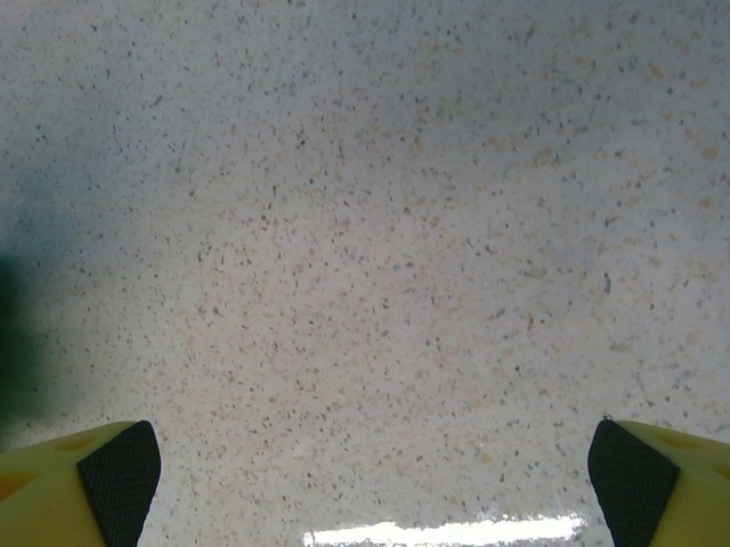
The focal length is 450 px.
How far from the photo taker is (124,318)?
0.27 metres

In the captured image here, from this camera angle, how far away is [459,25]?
0.19 meters

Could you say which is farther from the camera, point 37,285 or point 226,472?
point 37,285

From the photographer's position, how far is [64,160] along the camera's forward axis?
291mm

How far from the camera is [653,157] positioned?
166mm

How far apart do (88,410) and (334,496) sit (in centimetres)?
18.0

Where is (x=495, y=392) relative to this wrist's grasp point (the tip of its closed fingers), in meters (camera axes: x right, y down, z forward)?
(0.054, 0.014, 0.097)

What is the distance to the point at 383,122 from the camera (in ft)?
0.68

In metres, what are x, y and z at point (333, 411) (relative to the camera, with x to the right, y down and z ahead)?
(-0.016, 0.066, 0.220)

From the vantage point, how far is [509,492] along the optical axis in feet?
0.62

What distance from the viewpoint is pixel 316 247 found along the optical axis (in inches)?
8.71

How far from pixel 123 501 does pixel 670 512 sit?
0.311 ft

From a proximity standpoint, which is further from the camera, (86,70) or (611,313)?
(86,70)

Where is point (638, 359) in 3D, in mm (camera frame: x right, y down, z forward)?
(104, 31, 169)

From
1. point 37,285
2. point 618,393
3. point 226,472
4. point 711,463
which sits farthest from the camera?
point 37,285

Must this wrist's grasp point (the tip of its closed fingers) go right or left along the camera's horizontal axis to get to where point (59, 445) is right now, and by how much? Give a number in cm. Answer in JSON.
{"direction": "left", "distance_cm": 5.6}

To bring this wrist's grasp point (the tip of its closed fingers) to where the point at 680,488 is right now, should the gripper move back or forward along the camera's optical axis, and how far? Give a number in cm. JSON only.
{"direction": "back", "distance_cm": 2.5}

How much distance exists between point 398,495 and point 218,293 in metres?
0.14

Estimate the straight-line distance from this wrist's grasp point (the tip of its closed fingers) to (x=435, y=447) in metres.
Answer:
0.12

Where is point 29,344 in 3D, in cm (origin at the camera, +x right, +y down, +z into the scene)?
(-23.7, 4.7, 31.0)

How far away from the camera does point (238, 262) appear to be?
0.24 m

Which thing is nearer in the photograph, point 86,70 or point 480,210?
point 480,210

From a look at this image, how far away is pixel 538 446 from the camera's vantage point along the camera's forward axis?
18.4 centimetres

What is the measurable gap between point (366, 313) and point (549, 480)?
0.10 meters

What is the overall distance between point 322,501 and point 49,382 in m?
0.21

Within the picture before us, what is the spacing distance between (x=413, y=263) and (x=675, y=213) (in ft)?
0.34

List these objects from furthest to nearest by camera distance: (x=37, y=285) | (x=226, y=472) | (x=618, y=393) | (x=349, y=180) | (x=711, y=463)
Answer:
(x=37, y=285), (x=226, y=472), (x=349, y=180), (x=618, y=393), (x=711, y=463)
